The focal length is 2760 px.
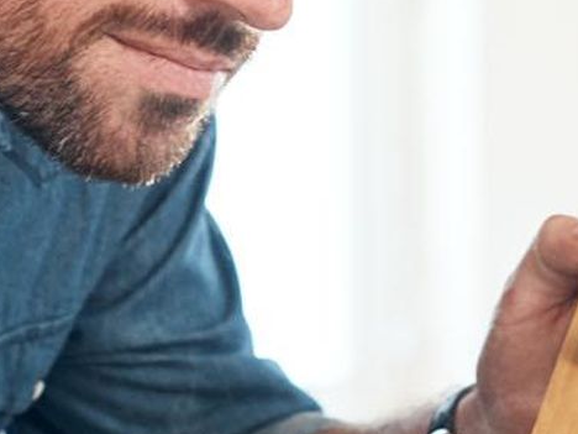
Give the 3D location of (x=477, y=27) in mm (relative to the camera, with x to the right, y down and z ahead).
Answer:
(290, -291, 4247)

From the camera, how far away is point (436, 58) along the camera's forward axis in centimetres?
406

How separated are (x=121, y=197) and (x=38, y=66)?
28cm

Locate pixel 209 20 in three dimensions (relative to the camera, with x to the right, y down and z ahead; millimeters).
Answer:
(-37, -90, 1271)

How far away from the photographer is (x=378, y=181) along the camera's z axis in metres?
4.06

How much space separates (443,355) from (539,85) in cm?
56

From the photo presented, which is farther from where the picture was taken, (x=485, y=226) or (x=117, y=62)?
(x=485, y=226)

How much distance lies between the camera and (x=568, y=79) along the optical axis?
176 inches

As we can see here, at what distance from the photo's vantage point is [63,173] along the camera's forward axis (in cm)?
151

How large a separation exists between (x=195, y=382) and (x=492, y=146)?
2.77 m

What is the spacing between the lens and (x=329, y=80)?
3.98 metres

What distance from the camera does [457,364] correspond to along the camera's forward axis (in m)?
4.11

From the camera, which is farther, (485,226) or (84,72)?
(485,226)

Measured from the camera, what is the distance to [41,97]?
129 centimetres

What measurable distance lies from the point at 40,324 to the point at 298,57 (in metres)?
2.42

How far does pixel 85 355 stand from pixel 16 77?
31 centimetres

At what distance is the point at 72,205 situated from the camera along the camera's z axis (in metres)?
1.52

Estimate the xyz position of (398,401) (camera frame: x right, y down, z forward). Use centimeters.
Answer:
(16, 27, 405)

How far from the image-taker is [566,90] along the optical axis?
14.6 feet

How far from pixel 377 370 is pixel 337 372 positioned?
8 cm
